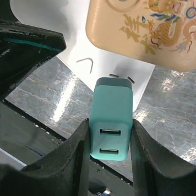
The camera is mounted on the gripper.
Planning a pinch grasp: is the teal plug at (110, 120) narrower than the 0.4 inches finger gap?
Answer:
No.
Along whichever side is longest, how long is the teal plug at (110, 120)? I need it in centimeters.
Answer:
Approximately 6 centimeters.
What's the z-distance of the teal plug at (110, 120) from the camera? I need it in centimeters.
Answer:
Approximately 13 centimeters.
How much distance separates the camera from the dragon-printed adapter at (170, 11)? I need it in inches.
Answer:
Approximately 3 inches.
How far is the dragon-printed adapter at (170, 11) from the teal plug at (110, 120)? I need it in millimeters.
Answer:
Approximately 68 millimeters.
